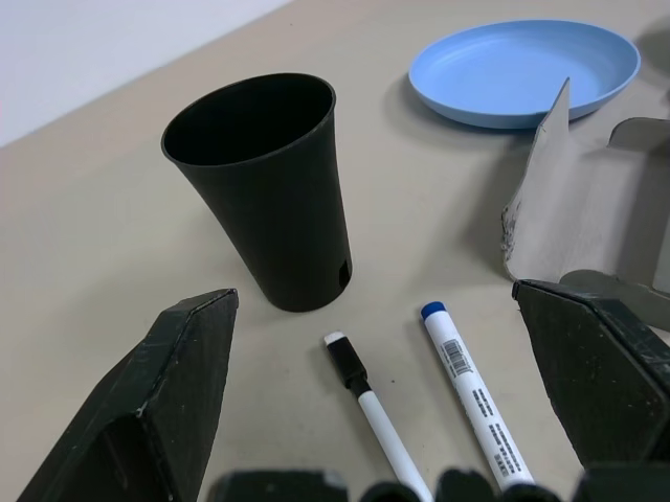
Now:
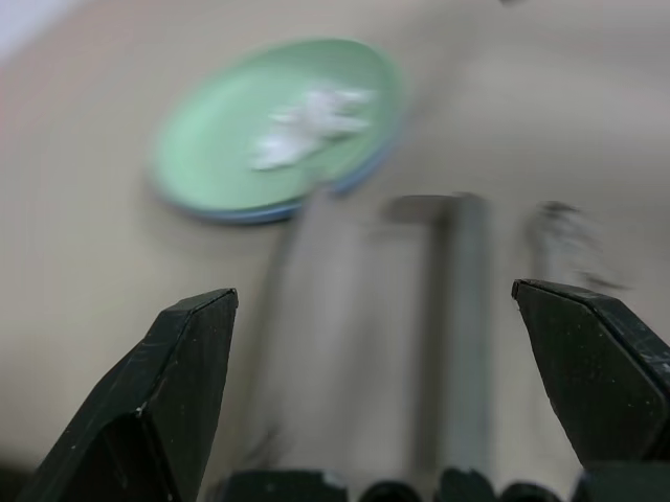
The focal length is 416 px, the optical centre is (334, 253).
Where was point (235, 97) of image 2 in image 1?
[482, 46]
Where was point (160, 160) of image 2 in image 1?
[418, 72]
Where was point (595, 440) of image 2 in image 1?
on the gripper
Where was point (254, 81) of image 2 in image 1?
[501, 38]
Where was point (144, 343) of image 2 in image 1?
on the gripper
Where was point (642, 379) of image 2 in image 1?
on the gripper
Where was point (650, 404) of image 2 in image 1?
on the gripper
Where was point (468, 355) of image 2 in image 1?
out of view
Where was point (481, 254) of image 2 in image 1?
out of view
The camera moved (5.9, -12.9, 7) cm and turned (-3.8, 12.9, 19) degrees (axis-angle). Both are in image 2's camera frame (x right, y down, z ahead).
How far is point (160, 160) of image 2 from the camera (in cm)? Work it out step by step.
Same point in image 1: (418, 72)
Lens distortion: small
With the camera's turn undone = (418, 72) rotated by (3.8, -12.9, -19) degrees = (256, 37)
Shift in y = 37 - 160 = -123 px
Pixels from centre = 37 - 253 = -216 px
Depth = (focal length * move down - pixels from centre * move ahead) / shift = (416 * (-12.9) - (-216) * 7) / (-123) = (-5366.4 - (-1512)) / (-123) = -3854.4 / (-123) = 31.3 cm
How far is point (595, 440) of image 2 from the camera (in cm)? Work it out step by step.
Same point in image 1: it moves with the camera, so can't triangulate
Estimated depth ~ 7.4 cm
